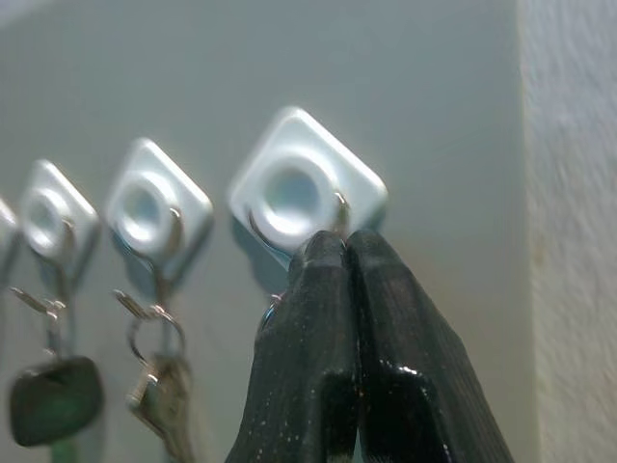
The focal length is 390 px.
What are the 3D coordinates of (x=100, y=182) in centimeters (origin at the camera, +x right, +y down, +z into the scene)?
(-8.3, -1.8, 15.5)

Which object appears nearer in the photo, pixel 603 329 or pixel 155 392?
pixel 603 329

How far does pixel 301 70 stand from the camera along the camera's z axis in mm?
110

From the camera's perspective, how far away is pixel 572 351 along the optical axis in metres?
0.09

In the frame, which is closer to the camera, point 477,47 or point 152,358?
point 477,47

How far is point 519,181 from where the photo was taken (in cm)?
9.1

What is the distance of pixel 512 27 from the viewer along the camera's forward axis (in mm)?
88

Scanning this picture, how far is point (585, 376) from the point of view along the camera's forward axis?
0.09m

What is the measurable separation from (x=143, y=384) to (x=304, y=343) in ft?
0.33

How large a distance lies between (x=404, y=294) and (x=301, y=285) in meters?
0.02

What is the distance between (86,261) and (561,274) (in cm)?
17.1

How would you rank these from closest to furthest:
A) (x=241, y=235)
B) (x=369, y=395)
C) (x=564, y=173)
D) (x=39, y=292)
(x=369, y=395)
(x=564, y=173)
(x=241, y=235)
(x=39, y=292)

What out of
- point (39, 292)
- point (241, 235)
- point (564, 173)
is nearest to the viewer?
point (564, 173)

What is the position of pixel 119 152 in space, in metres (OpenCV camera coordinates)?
(-0.072, -0.028, 0.148)

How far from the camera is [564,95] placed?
0.09 m

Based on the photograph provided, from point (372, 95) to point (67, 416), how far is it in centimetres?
17.5

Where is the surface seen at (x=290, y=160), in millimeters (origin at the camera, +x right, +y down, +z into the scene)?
(-5, -19, 110)

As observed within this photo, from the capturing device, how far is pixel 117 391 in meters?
0.17

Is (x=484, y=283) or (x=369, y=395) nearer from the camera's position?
(x=369, y=395)

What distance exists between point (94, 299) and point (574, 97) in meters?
0.18

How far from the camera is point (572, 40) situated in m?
0.09

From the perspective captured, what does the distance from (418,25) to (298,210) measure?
57 millimetres

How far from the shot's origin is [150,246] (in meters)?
0.14
